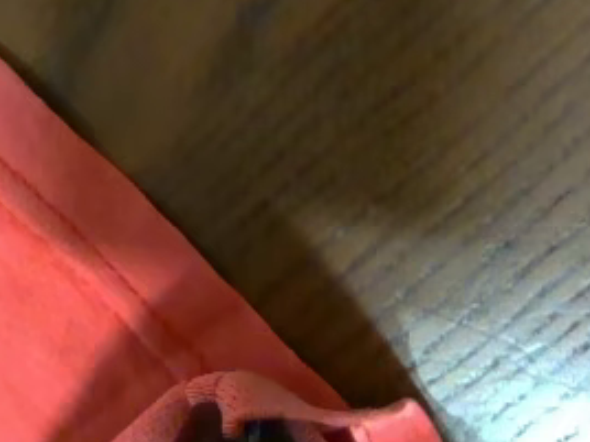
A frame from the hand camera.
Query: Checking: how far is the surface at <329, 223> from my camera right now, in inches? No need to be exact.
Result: 4 inches.
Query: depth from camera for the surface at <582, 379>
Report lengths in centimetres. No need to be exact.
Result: 11 centimetres.
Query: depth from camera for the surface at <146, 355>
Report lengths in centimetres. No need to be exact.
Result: 12 centimetres.
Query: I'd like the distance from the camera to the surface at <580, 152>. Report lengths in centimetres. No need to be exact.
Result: 10 centimetres.
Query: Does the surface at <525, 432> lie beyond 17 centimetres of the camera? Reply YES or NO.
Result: NO.
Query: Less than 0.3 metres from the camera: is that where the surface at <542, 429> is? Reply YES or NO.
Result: YES.
